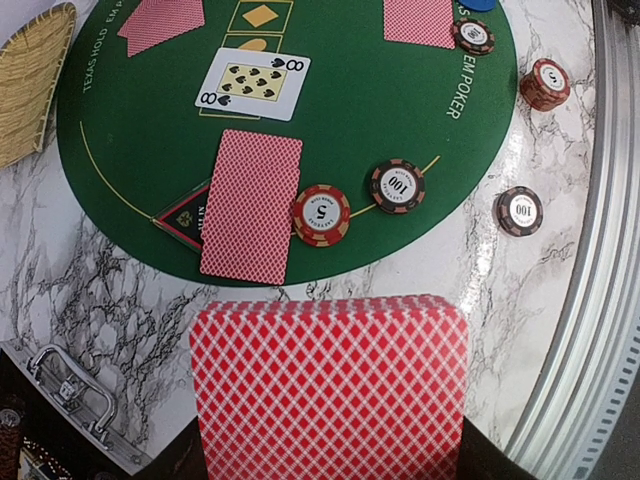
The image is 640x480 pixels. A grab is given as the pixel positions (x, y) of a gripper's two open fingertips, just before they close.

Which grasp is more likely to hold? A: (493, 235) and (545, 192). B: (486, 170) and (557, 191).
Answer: A

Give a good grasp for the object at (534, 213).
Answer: [[507, 175], [529, 248]]

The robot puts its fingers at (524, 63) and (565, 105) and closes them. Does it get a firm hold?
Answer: Yes

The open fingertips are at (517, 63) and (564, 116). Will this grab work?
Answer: Yes

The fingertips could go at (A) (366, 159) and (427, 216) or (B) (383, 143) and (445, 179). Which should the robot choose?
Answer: A

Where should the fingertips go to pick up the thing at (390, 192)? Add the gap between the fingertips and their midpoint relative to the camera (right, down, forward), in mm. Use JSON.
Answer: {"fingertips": [[362, 165], [428, 213]], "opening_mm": 61, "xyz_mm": [52, -43, 244]}

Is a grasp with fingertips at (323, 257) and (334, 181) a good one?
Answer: Yes

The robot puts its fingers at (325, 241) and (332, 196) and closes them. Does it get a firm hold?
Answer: No

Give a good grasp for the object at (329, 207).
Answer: [[282, 233], [362, 202]]

